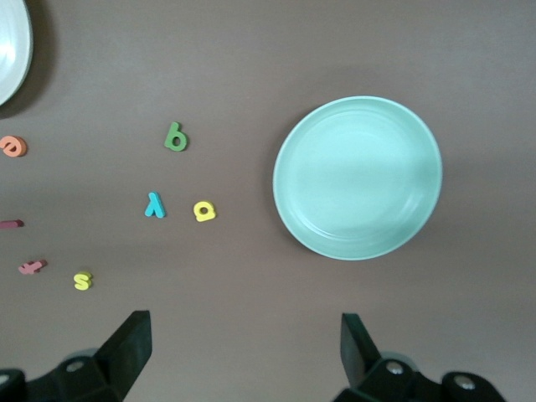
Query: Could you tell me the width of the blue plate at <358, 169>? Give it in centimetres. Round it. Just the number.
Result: 20
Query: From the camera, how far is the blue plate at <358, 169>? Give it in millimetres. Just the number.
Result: 401
